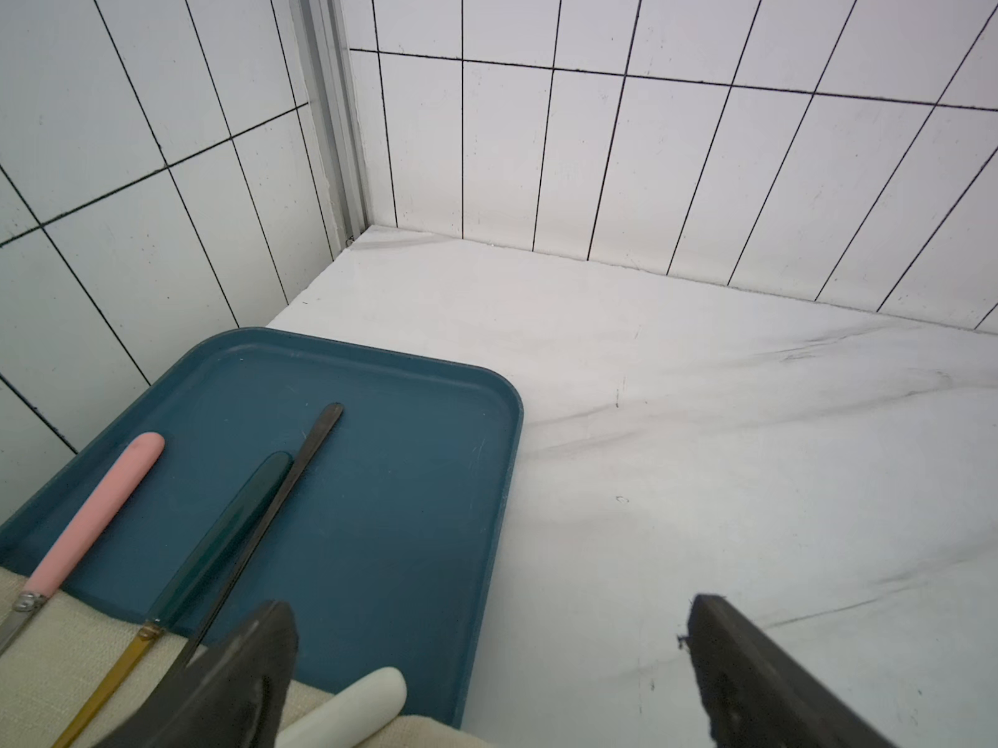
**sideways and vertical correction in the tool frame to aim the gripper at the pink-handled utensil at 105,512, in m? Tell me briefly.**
Move the gripper 0.18 meters left and 0.06 meters down.

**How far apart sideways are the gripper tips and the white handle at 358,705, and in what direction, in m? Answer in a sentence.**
The sideways correction needed to align the end effector with the white handle at 358,705 is 0.04 meters left.

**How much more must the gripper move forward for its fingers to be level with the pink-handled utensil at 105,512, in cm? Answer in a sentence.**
The approach depth from the fingertips to the pink-handled utensil at 105,512 is about 10 centimeters.

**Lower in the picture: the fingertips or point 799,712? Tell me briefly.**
In the picture, point 799,712 appears lower than the fingertips.

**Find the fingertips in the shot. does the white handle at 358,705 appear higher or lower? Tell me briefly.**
In the shot, the white handle at 358,705 appears lower than the fingertips.

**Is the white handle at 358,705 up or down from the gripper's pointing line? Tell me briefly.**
Move the gripper down.

